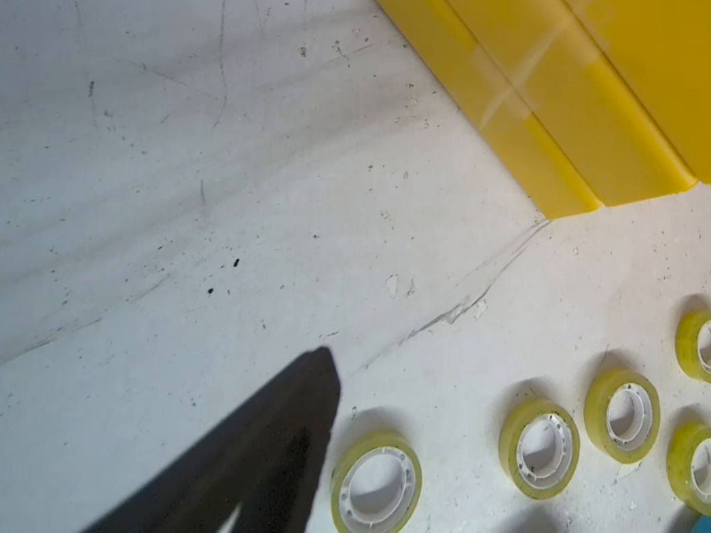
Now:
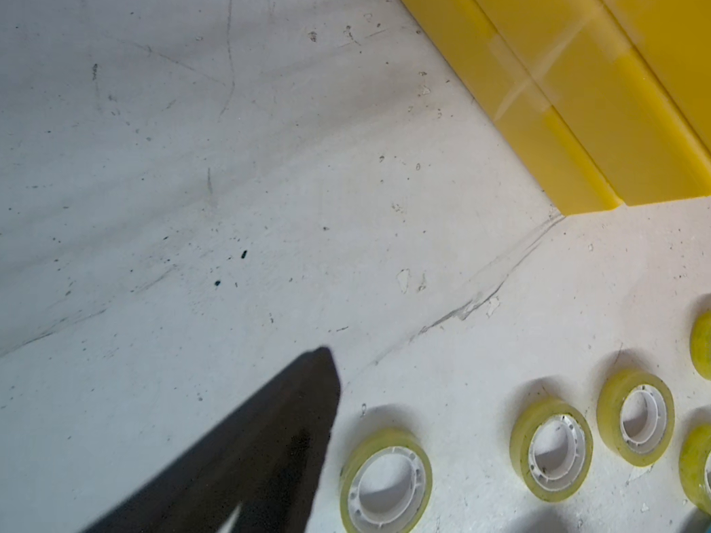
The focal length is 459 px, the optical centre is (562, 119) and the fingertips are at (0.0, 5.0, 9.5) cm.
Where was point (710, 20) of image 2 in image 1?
[668, 26]
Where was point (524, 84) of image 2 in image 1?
[506, 93]
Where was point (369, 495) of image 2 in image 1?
[360, 496]
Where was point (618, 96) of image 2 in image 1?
[591, 101]
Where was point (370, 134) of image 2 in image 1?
[359, 145]
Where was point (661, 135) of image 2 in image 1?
[632, 136]
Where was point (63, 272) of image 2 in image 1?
[60, 283]
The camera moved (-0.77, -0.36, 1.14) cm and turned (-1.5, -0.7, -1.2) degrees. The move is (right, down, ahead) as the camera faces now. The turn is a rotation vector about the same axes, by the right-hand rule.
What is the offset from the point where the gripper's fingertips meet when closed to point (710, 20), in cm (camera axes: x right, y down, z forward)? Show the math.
Match in image 1: (668, 26)
Lens distortion: small
Without the rotation = (668, 26) rotated by (1.5, 0.7, 1.2) degrees = (677, 15)
Parallax in x = 677 - 710 = -33 px
Pixels from centre = 677 - 562 = 115 px
Depth = (focal length * move right - pixels from centre * move ahead) / parallax = (459 * (-0.77) - 115 * 1.14) / (-33) = (-353.43 - 131.1) / (-33) = -484.53 / (-33) = 14.7 cm
Right of the camera ~ 4.8 cm
Down from the camera ~ -3.0 cm
Offset = (right, down, depth) - fingertips = (4.8, -3.0, 14.7) - (0.0, 5.0, 9.5) = (4.8, -8.0, 5.2) cm
Between the fingers? no
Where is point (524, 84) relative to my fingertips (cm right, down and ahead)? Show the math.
Match in image 1: (506, 93)
Lens distortion: small
Without the rotation = (506, 93) rotated by (1.5, 0.7, 1.2) degrees = (512, 80)
Parallax in x = 512 - 524 = -12 px
Pixels from centre = 512 - 562 = -50 px
Depth = (focal length * move right - pixels from centre * move ahead) / parallax = (459 * (-0.77) - (-50) * 1.14) / (-12) = (-353.43 - (-57)) / (-12) = -296.43 / (-12) = 24.7 cm
Right of the camera = (x - centre x) * depth / focal length = (524 - 562) * 24.7 / 459 = -2.0 cm
Down from the camera = (y - centre y) * depth / focal length = (84 - 119) * 24.7 / 459 = -1.9 cm
Offset = (right, down, depth) - fingertips = (-2.0, -1.9, 24.7) - (0.0, 5.0, 9.5) = (-2.0, -6.9, 15.2) cm
Between the fingers? no
